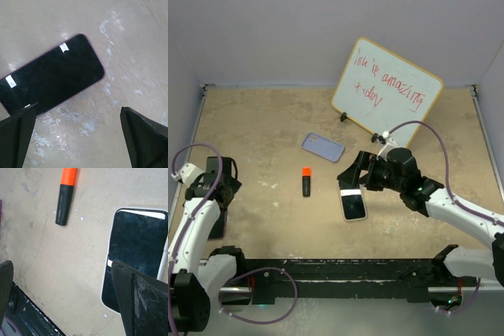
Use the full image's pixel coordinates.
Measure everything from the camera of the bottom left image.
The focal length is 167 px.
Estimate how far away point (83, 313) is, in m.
0.299
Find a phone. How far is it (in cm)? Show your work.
Position in the image: (138, 247)
Opposite edges: (107, 253), (164, 267)
Span in the image = sqrt((164 - 107)^2 + (267 - 253)^2) = 59 px
Real span: about 7.4 cm
Distance from the camera = focal length * real span / span in the image = 167 * 7.4 / 59 = 20.9 cm
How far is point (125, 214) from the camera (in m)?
0.222
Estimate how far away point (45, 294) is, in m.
0.373
